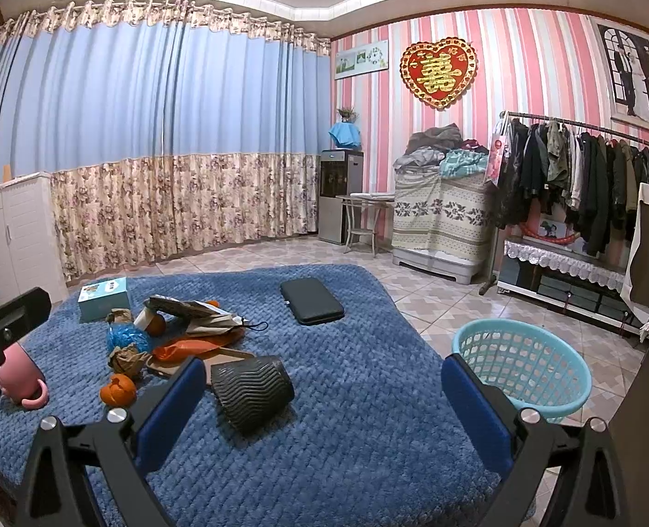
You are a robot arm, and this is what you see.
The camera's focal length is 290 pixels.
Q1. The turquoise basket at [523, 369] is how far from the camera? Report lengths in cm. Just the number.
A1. 42.4

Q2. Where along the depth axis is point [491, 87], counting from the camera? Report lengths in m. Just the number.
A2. 1.822

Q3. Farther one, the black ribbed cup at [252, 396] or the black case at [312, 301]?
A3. black case

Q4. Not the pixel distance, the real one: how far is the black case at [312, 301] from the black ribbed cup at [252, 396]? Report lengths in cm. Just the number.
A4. 27.2

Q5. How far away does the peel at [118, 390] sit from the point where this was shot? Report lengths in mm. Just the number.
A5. 240

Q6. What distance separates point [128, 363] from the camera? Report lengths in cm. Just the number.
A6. 27.6

